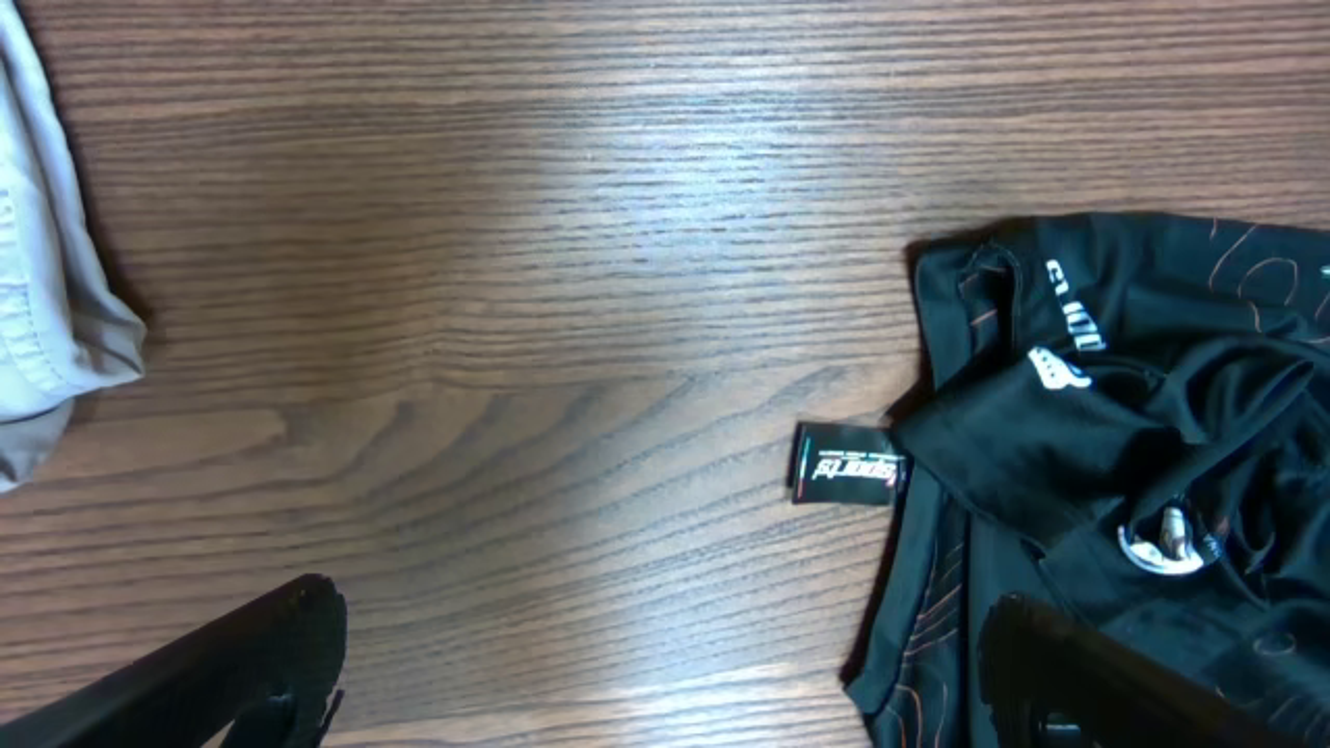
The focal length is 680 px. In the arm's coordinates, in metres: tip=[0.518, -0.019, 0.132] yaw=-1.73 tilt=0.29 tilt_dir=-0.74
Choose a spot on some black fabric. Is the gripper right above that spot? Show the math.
Black fabric: pixel (1160, 414)
Going straight down, the gripper lands at: (598, 388)
Gap right in the image ≈ 0.185 m
Gap up in the image ≈ -0.006 m
Image right, in the arm's axes = (cos(yaw), sin(yaw)) = (cos(-1.73), sin(-1.73)) = (-0.159, -0.987)
Image up, in the arm's axes = (-sin(yaw), cos(yaw)) = (0.987, -0.159)
Move = gap right × image right + gap up × image up = 0.185 × (-0.159, -0.987) + (-0.006) × (0.987, -0.159) = (-0.035, -0.182) m
Goal = tip + move = (0.518, -0.019) + (-0.035, -0.182) = (0.483, -0.201) m
Length of the move = √((-0.035)² + (-0.182)²) = 0.185 m
Lined up (within 0.02 m)? 0.185 ≥ 0.02, so no
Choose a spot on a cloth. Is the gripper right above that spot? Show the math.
Cloth: pixel (71, 331)
Going straight down, the gripper lands at: (598, 388)
Gap right in the image ≈ -0.136 m
Gap up in the image ≈ 0.026 m
Image right, in the arm's axes = (cos(yaw), sin(yaw)) = (cos(-1.73), sin(-1.73)) = (-0.159, -0.987)
Image up, in the arm's axes = (-sin(yaw), cos(yaw)) = (0.987, -0.159)
Move = gap right × image right + gap up × image up = -0.136 × (-0.159, -0.987) + 0.026 × (0.987, -0.159) = (0.047, 0.130) m
Goal = tip + move = (0.518, -0.019) + (0.047, 0.130) = (0.565, 0.111) m
Length of the move = √(0.047² + 0.130²) = 0.138 m
Lined up (within 0.02 m)? 0.138 ≥ 0.02, so no
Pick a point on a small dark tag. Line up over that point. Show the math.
Small dark tag: pixel (853, 468)
Going straight down, the gripper lands at: (598, 388)
Gap right in the image ≈ 0.092 m
Gap up in the image ≈ -0.032 m
Image right, in the arm's axes = (cos(yaw), sin(yaw)) = (cos(-1.73), sin(-1.73)) = (-0.159, -0.987)
Image up, in the arm's axes = (-sin(yaw), cos(yaw)) = (0.987, -0.159)
Move = gap right × image right + gap up × image up = 0.092 × (-0.159, -0.987) + (-0.032) × (0.987, -0.159) = (-0.046, -0.086) m
Goal = tip + move = (0.518, -0.019) + (-0.046, -0.086) = (0.472, -0.105) m
Length of the move = √((-0.046)² + (-0.086)²) = 0.098 m
Lined up before the move (within 0.02 m)? 0.098 ≥ 0.02, so no
